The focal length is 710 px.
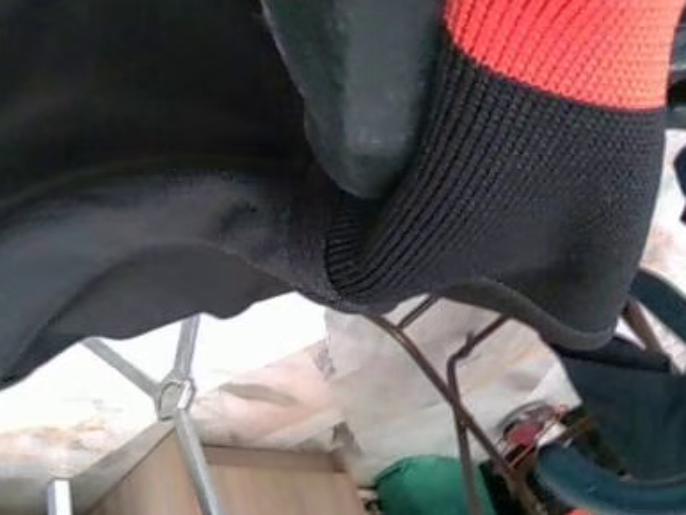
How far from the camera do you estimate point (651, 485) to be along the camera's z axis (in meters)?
0.13

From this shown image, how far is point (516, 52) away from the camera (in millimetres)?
69

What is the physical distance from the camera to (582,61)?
0.07 m

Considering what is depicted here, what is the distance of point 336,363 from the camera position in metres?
1.58

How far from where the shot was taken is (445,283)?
0.09m
